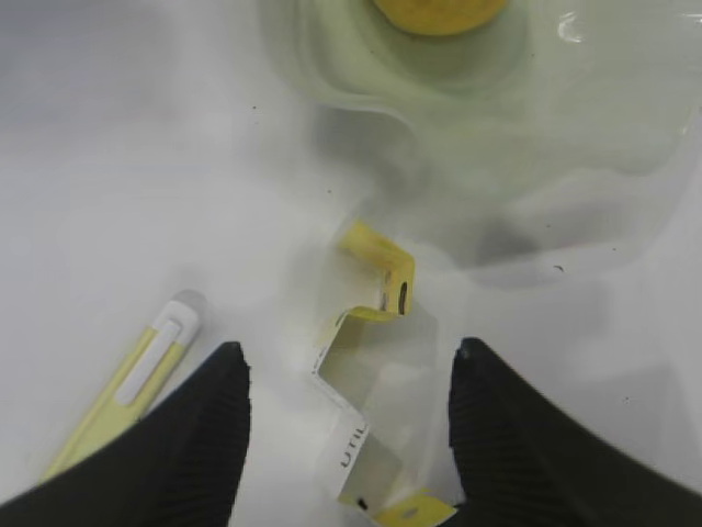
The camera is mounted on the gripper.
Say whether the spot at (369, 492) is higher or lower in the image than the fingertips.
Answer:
The spot at (369, 492) is lower in the image.
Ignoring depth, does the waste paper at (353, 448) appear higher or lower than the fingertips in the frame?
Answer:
The waste paper at (353, 448) is lower in the frame.
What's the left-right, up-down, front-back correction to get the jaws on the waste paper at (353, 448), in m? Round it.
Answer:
It needs 0.00m right, 0.08m down and 0.05m forward.
